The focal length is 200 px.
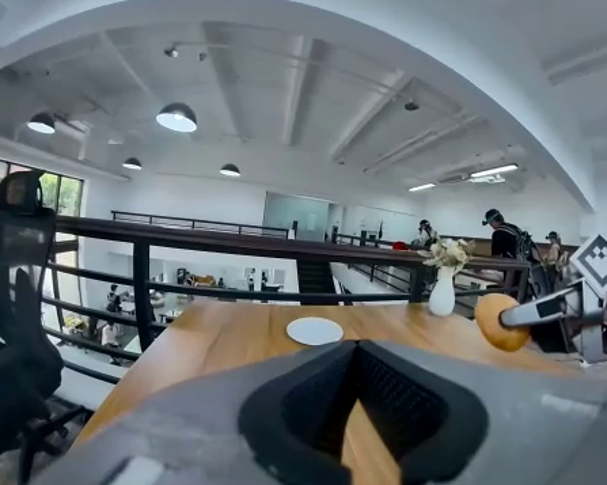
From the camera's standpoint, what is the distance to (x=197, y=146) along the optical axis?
5.81 m

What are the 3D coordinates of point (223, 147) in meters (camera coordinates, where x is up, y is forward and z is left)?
(2.827, 5.900, 2.509)

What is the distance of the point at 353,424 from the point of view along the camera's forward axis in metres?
0.26

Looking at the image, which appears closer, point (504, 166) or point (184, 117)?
point (184, 117)

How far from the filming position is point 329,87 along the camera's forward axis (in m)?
3.27

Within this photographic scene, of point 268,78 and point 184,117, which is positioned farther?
point 268,78

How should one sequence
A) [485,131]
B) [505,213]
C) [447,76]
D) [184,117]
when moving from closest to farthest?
1. [447,76]
2. [184,117]
3. [485,131]
4. [505,213]

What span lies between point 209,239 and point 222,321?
1.045 feet

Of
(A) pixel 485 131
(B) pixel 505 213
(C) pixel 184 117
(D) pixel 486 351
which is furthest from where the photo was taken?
(B) pixel 505 213

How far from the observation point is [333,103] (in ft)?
12.30

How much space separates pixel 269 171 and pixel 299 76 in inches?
131.78

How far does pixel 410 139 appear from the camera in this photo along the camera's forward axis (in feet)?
13.45

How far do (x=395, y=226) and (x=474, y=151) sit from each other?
3.31 metres

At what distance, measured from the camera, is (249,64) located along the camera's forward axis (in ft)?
9.62

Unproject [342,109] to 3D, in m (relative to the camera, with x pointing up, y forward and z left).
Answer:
(2.851, 3.843, -0.735)

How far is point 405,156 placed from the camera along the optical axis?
186.88 inches

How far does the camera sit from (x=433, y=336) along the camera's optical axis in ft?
1.75

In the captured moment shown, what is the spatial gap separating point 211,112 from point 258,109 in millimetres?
1199

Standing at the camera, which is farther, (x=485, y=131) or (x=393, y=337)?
(x=485, y=131)

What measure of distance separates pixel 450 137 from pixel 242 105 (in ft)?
15.53

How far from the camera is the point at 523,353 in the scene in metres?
0.34

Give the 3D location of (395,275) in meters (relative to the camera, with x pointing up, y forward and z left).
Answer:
(-0.606, 3.410, -1.642)

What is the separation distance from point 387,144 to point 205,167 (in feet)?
17.27
